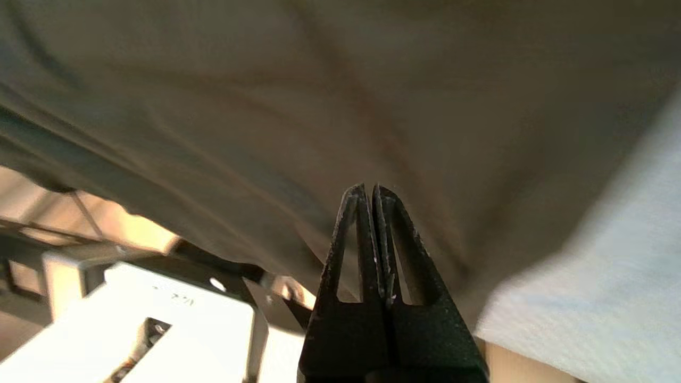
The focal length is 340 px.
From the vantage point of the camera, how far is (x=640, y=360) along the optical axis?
0.19 meters

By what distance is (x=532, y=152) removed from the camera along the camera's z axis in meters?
0.14

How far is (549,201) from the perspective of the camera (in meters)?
0.14

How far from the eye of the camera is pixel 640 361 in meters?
0.19

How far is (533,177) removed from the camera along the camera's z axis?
14.0 centimetres
